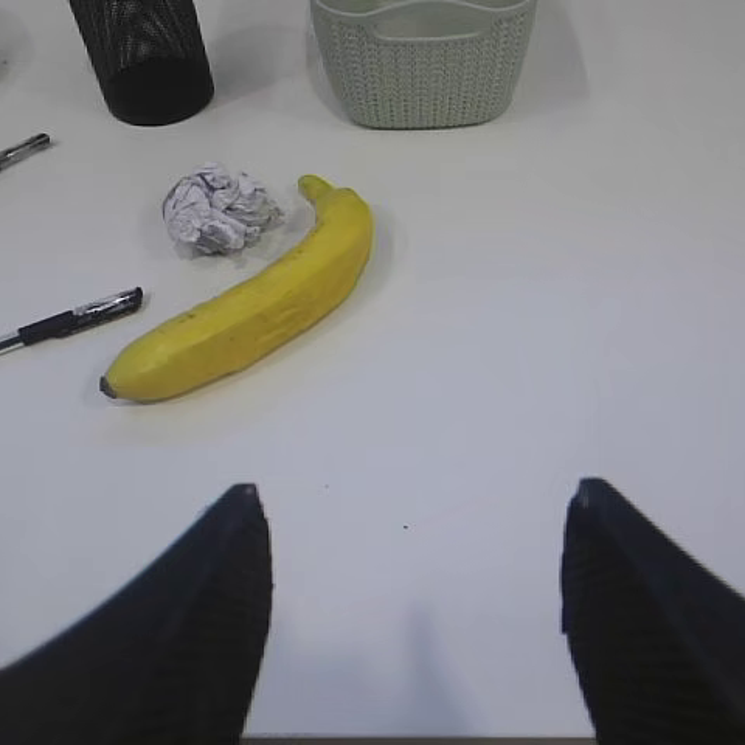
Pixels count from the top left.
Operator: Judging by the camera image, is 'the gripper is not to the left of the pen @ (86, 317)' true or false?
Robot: true
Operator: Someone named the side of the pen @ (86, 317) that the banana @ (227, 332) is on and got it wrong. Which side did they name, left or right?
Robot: left
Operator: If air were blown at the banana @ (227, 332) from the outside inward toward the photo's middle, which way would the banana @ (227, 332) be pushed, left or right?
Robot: right
